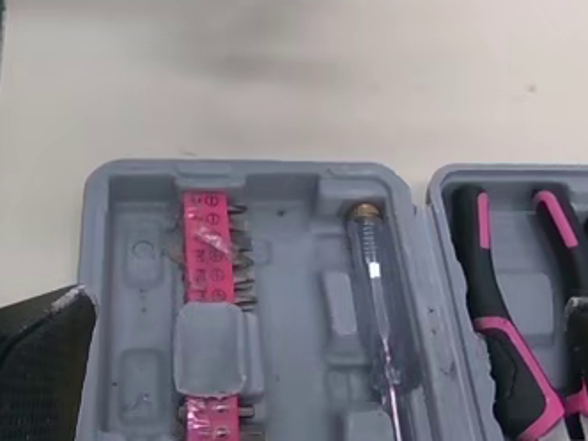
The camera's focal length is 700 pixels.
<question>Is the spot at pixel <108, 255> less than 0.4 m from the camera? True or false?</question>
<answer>true</answer>
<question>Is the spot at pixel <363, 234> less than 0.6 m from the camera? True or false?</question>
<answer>true</answer>
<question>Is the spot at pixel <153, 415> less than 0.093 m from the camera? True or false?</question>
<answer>false</answer>
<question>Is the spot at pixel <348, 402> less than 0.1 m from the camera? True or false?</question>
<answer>false</answer>
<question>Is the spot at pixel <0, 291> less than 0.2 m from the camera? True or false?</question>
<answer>false</answer>
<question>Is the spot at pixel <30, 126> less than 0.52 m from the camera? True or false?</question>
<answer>true</answer>
